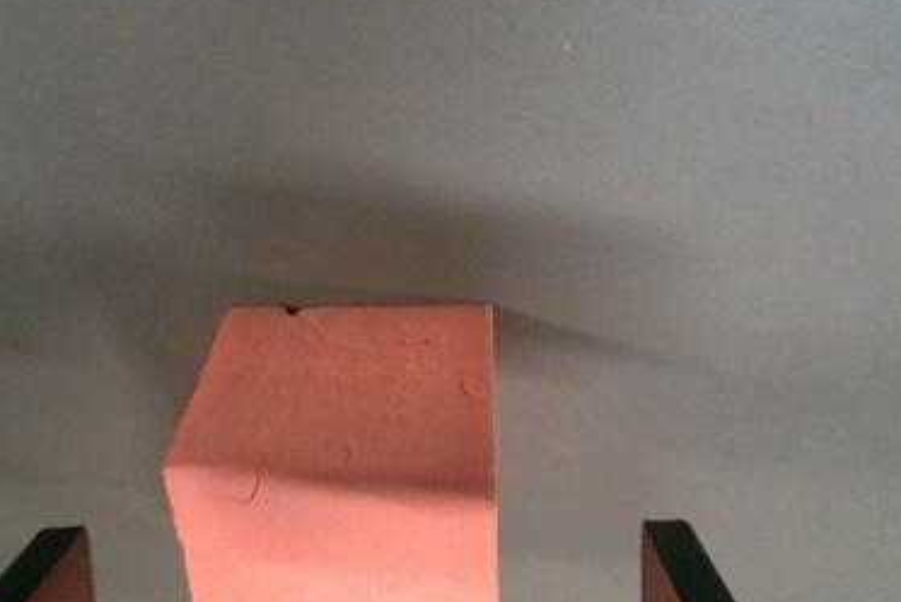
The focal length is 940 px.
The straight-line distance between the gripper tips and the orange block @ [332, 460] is 0.017 m.
